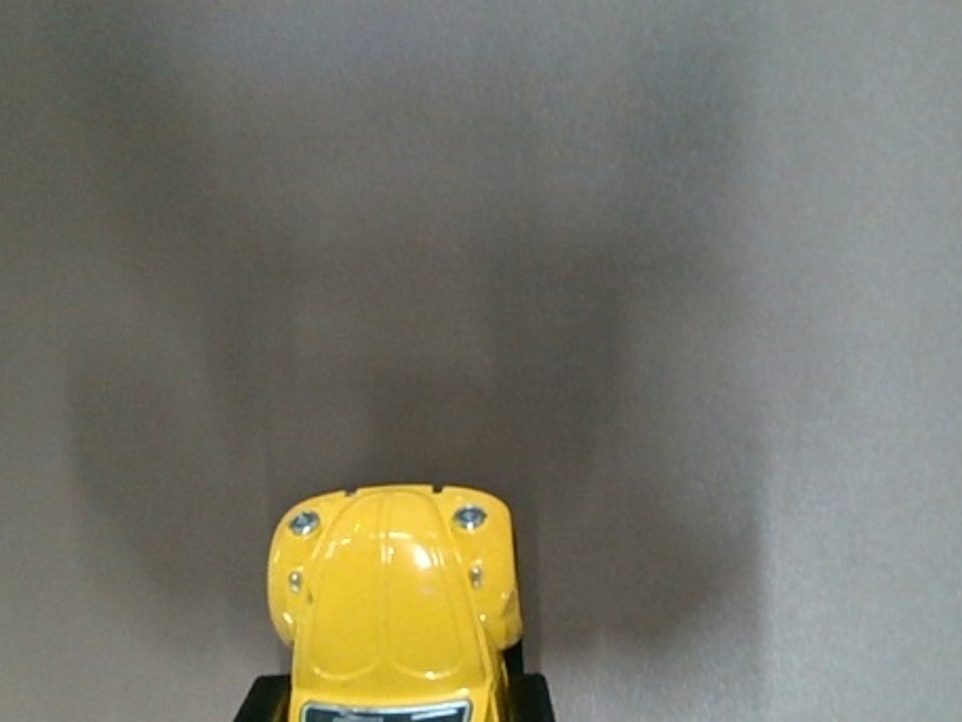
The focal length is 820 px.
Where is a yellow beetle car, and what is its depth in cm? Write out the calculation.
Position in the image: (392, 579)
Edges: (289, 710), (505, 695)
Apparent span = √((505 − 289)² + (710 − 695)²) = 217 px
Real span ≈ 3.7 cm
Depth = focal length × real span / apparent span = 820 × 3.7 / 217 = 14.0 cm
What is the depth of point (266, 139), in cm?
16.2
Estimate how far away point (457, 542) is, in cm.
14.5
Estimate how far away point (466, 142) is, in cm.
15.6
